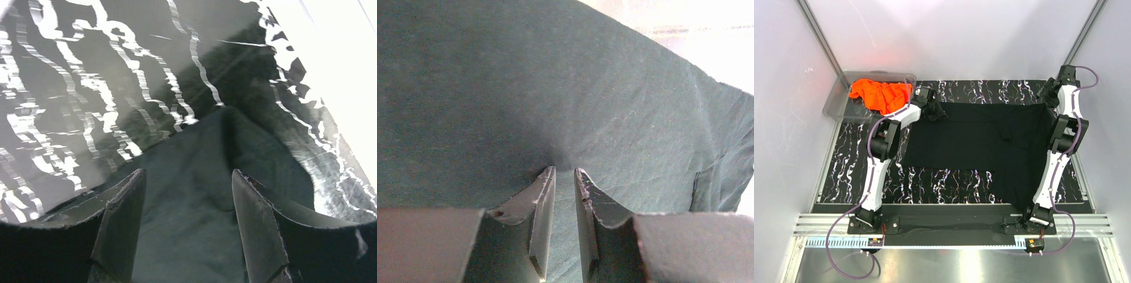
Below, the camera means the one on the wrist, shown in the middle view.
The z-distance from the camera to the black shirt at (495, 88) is 111 mm.
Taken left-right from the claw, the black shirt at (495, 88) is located 33 mm left.
